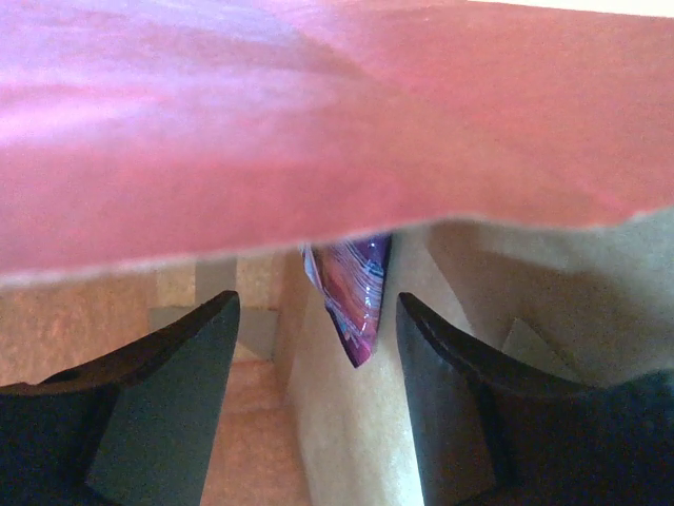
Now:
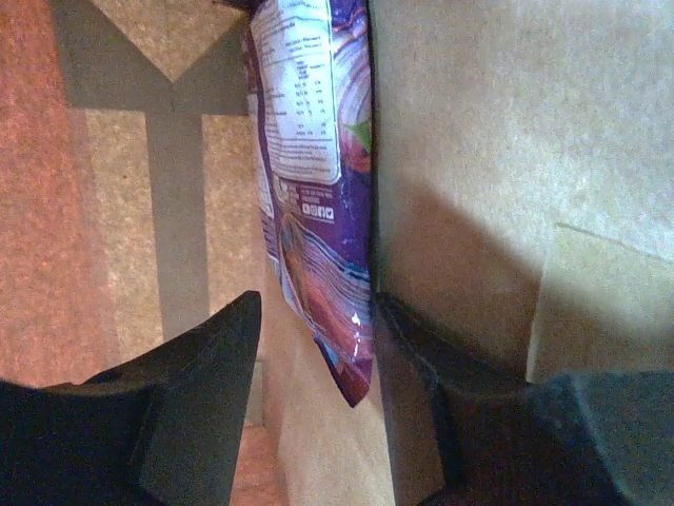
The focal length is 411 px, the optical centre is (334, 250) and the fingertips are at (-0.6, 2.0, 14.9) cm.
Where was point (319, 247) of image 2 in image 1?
[347, 245]
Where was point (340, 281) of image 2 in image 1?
[360, 274]
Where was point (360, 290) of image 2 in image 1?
[375, 283]
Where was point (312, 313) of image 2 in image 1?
[330, 291]
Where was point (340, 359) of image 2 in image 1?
[349, 330]
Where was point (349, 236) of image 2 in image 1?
[373, 242]
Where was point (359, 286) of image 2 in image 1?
[375, 280]
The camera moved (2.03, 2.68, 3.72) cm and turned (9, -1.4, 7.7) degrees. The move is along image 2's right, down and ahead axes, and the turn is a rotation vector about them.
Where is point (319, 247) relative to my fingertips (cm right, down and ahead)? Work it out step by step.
Match in image 1: (347, 245)
Lens distortion: small
Corrected for the turn = (347, 245) rotated by (-9, 1.4, -7.7) degrees = (361, 307)
Shift in y = 307 − 247 = 60 px
Pixels from centre = 307 − 250 = 57 px
Depth = (focal length × move down − pixels from centre × move ahead) ÷ shift = (411 × 2.68 − 57 × 3.72) ÷ 60 = (1101.48 − 212.04) ÷ 60 = 889.44 ÷ 60 = 14.8 cm
Right of the camera = (x − centre x) × depth ÷ focal length = (319 − 334) × 14.8 ÷ 411 = -0.5 cm
Down from the camera = (y − centre y) × depth ÷ focal length = (247 − 250) × 14.8 ÷ 411 = -0.1 cm
Offset = (right, down, depth) − fingertips = (-0.5, -0.1, 14.8) − (-0.6, 2.0, 14.9) = (0.1, -2.1, -0.1) cm
Between the fingers? no
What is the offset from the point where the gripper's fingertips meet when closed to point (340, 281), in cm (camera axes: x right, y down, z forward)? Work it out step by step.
Match in image 1: (360, 274)
Lens distortion: small
Corrected for the turn = (360, 274) rotated by (-9, 1.4, -7.7) degrees = (378, 335)
Shift in y = 335 − 281 = 54 px
Pixels from centre = 335 − 250 = 85 px
Depth = (focal length × move down − pixels from centre × move ahead) ÷ shift = (411 × 2.68 − 85 × 3.72) ÷ 54 = (1101.48 − 316.2) ÷ 54 = 785.28 ÷ 54 = 14.5 cm
Right of the camera = (x − centre x) × depth ÷ focal length = (340 − 334) × 14.5 ÷ 411 = 0.2 cm
Down from the camera = (y − centre y) × depth ÷ focal length = (281 − 250) × 14.5 ÷ 411 = 1.1 cm
Offset = (right, down, depth) − fingertips = (0.2, 1.1, 14.5) − (-0.6, 2.0, 14.9) = (0.8, -0.9, -0.4) cm
Between the fingers? yes
